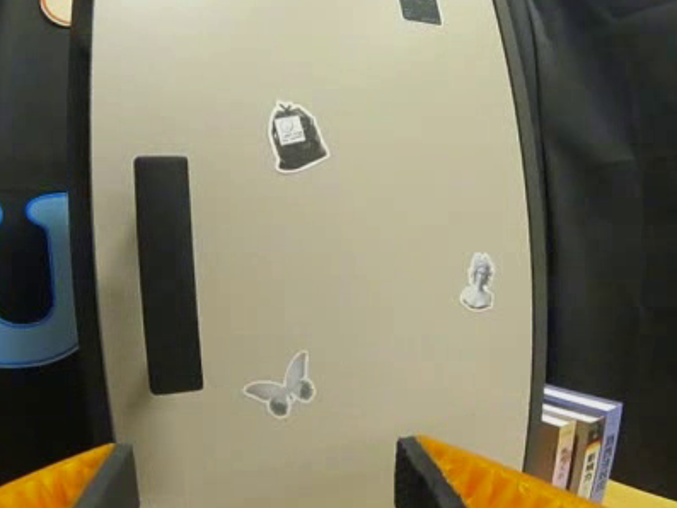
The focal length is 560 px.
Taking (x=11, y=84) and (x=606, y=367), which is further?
(x=606, y=367)

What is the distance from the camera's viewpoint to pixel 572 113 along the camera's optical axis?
1237 millimetres

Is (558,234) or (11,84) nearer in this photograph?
(11,84)

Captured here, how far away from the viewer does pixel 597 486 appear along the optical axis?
2.123ft

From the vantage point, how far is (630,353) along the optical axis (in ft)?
3.778

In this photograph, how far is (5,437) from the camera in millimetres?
696

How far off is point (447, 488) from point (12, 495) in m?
0.109

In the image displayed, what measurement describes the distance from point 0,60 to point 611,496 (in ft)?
4.206

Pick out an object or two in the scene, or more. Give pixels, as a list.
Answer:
- black vertical handle [167, 273]

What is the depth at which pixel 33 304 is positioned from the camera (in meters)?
0.716

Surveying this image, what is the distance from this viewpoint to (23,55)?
0.707 meters

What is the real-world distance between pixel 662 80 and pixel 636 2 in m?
0.241

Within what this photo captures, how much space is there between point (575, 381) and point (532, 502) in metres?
1.283

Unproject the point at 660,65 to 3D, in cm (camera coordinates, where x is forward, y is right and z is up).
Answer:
(106.5, 78.8, 46.6)

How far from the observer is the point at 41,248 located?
0.722 metres

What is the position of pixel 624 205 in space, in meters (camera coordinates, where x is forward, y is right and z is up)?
(1.160, 0.680, 0.107)

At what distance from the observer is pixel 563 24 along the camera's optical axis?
4.031ft
